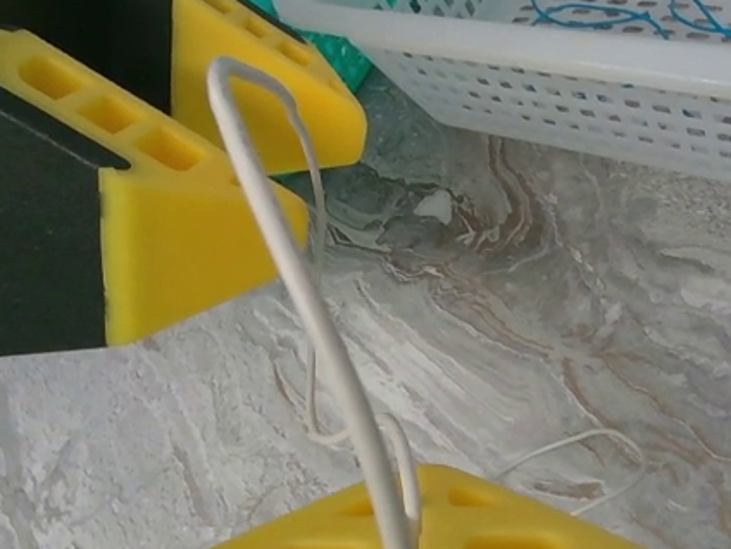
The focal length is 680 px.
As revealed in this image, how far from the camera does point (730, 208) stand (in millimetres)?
264

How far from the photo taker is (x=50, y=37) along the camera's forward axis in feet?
0.531

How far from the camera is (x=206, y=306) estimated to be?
12.7cm

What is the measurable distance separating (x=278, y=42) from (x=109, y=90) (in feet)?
0.240

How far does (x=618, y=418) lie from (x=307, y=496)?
0.417 feet

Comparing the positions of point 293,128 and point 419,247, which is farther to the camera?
point 419,247

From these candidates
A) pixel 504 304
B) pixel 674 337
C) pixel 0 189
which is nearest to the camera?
pixel 0 189

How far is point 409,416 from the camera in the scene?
0.914ft

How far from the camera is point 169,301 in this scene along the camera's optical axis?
0.122 m

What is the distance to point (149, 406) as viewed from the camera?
34.2cm

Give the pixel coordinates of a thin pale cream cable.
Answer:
[350, 387]

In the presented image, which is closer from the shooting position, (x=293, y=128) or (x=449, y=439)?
(x=293, y=128)

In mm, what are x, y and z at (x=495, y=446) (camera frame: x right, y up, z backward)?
(50, -65, -256)

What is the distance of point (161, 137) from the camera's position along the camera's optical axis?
0.404 feet

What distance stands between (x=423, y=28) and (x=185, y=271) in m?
0.147

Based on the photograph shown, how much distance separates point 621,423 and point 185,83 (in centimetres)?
18.6

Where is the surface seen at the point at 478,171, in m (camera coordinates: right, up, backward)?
(0.056, 0.051, -0.330)

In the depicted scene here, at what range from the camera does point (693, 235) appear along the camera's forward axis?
0.870 ft
